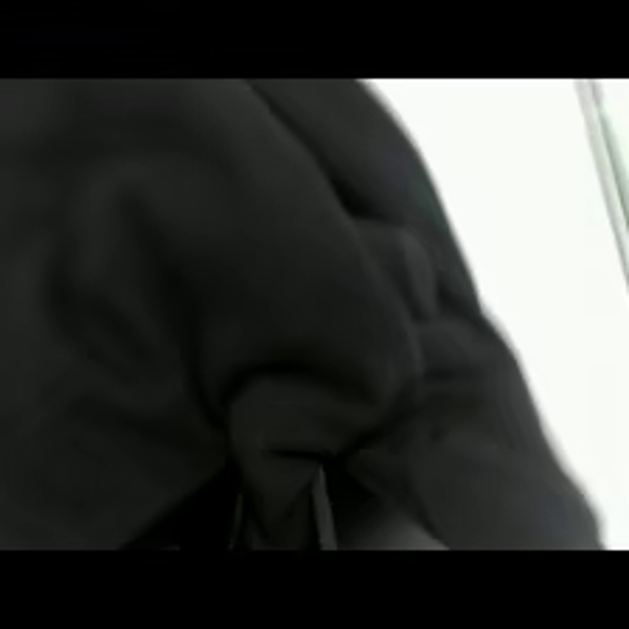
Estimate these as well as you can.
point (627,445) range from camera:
26 centimetres
